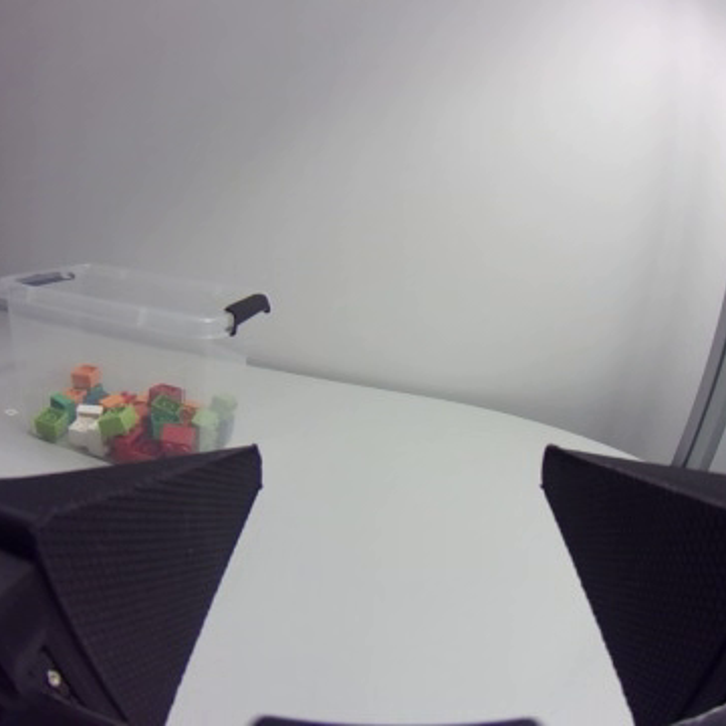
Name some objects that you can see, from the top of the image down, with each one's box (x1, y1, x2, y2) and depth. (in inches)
- small colored block: [71, 365, 101, 389]; 14.3 in
- small colored block: [99, 405, 139, 440]; 14.9 in
- small colored block: [34, 407, 69, 442]; 15.1 in
- small colored block: [192, 409, 220, 452]; 15.7 in
- small colored block: [159, 424, 198, 456]; 15.1 in

